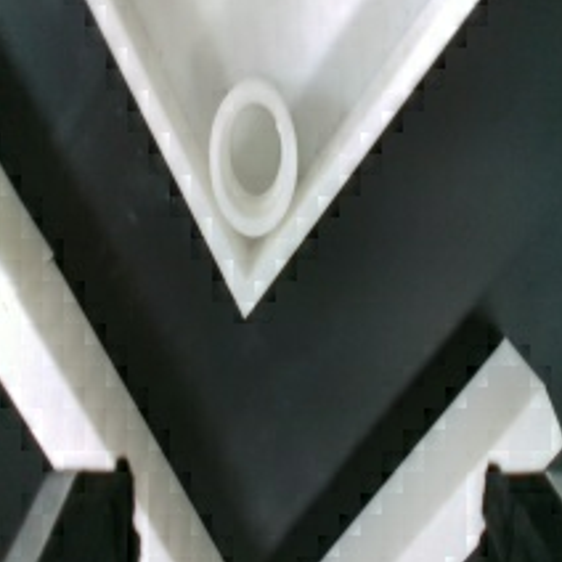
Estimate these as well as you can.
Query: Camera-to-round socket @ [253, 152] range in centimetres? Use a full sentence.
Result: From the viewpoint of this photo, the round socket @ [253, 152] is 18.2 cm away.
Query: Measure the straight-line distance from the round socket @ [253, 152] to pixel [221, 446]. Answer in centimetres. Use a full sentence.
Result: Measured point to point, the round socket @ [253, 152] and pixel [221, 446] are 8.4 cm apart.
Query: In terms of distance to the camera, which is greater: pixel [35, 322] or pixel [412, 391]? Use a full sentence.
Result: Of pixel [35, 322] and pixel [412, 391], the one with the larger depth is pixel [412, 391].
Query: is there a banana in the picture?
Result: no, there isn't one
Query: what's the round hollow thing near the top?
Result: it's a white ring or short tube standing in the corner of a white tray-like piece.
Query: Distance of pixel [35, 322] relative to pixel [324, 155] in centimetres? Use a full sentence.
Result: Pixel [324, 155] and pixel [35, 322] are 12.2 cm apart.
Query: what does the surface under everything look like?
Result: it's a plain, dark, nearly black surface.
